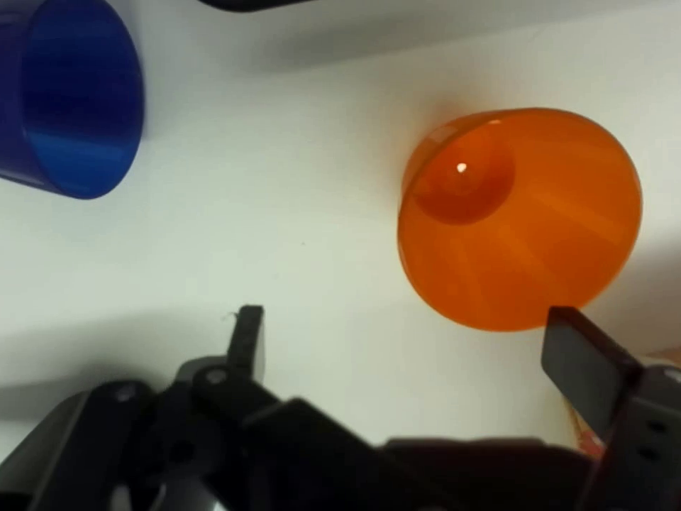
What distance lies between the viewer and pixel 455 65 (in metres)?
0.229

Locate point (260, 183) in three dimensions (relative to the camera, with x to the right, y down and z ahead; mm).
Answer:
(-38, -35, 247)

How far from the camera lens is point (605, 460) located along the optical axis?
3.34 inches

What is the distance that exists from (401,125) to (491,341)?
127 millimetres

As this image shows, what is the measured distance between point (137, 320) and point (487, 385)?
0.196m

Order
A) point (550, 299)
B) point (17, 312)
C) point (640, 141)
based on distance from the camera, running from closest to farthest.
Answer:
1. point (550, 299)
2. point (640, 141)
3. point (17, 312)

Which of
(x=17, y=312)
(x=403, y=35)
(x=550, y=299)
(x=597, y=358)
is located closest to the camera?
(x=597, y=358)

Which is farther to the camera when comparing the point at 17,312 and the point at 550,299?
the point at 17,312

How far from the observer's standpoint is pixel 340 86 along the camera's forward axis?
0.758ft

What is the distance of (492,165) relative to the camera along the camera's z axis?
238 mm

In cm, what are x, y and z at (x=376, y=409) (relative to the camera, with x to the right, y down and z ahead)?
(2.0, 8.8, 30.2)

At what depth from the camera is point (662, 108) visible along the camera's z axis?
0.239 metres

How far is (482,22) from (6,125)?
0.613 feet

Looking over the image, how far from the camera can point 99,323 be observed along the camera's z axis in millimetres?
276

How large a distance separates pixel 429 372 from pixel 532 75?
158 millimetres

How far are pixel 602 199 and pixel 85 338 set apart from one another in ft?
0.845

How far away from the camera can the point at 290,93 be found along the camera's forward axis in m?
0.231

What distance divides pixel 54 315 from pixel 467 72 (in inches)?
9.52

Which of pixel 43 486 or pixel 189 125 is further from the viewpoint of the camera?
pixel 189 125

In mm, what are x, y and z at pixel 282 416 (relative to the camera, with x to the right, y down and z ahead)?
(-11, 29, 94)

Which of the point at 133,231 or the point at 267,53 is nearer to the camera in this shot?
the point at 267,53

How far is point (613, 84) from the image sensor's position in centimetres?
23.5

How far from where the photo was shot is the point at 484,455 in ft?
0.314
